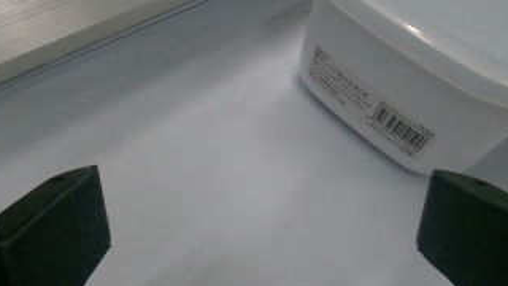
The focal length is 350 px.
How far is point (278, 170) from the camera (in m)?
0.167
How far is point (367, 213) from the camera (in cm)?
16.0
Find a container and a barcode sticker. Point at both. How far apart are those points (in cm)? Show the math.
Container: at (437, 73), depth ≈ 12.7 cm
Barcode sticker: at (364, 104), depth ≈ 16.5 cm
Difference in the image plane ≈ 1.3 cm
Depth difference = 16.5 - 12.7 = 3.8 cm
Total distance = √(difference in the image plane² + depth difference²) = √(1.3² + 3.8²) = 4.0 cm
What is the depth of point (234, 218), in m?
0.152
